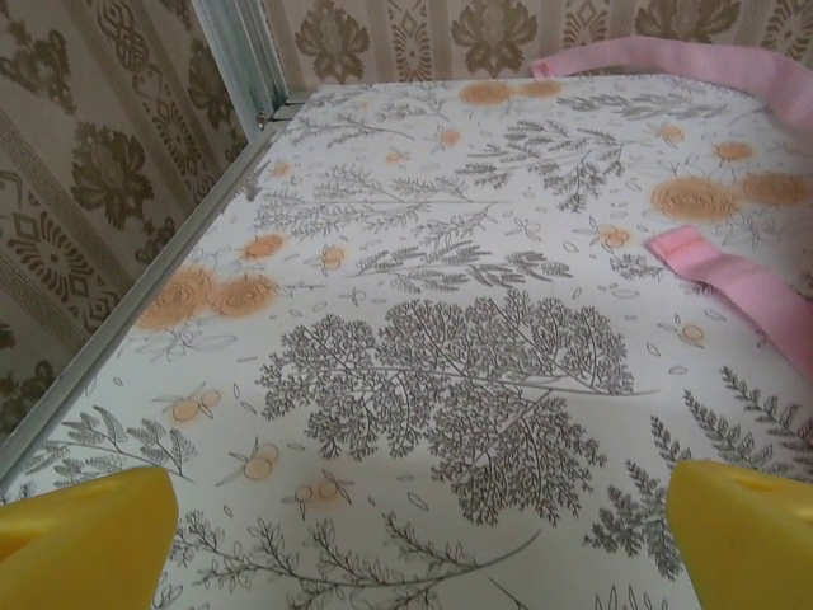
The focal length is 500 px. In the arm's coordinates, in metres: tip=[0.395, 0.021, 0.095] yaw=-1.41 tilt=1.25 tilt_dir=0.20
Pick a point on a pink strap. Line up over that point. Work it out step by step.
Pink strap: at (731, 286)
Spot straight below the gripper: (451, 605)
Gap right in the picture: about 0.131 m
Gap up in the picture: about 0.116 m
Picture right, in the arm's axes = (cos(yaw), sin(yaw)) = (cos(-1.41), sin(-1.41)) = (0.160, -0.987)
Picture up, in the arm's axes = (-sin(yaw), cos(yaw)) = (0.987, 0.160)
Move = gap right * picture right + gap up * picture up = 0.131 * (0.160, -0.987) + 0.116 * (0.987, 0.160) = (0.135, -0.111) m
Target = tip + move = (0.395, 0.021) + (0.135, -0.111) = (0.530, -0.090) m
Length of the move = sqrt(0.135^2 + (-0.111)^2) = 0.175 m
Lined up before moving (within 0.02 m)? 0.175 >= 0.02, so no
